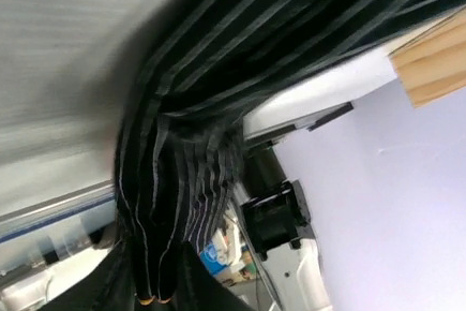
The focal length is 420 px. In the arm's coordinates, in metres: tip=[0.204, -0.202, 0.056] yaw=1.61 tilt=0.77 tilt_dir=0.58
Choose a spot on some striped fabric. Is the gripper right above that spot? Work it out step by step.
Striped fabric: at (285, 8)
Where the gripper would land: (158, 246)
Error right in the picture ≈ 0.052 m
Error up in the picture ≈ 0.060 m
Picture right, in the arm's axes = (cos(yaw), sin(yaw)) = (cos(1.61), sin(1.61)) = (-0.039, 0.999)
Picture up, in the arm's axes = (-sin(yaw), cos(yaw)) = (-0.999, -0.039)
Move = error right × picture right + error up × picture up = 0.052 × (-0.039, 0.999) + 0.060 × (-0.999, -0.039) = (-0.062, 0.050) m
Target = tip + move = (0.204, -0.202) + (-0.062, 0.050) = (0.142, -0.152) m
Length of the move = √((-0.062)² + 0.050²) = 0.080 m
Lined up (within 0.02 m)? 0.080 ≥ 0.02, so no
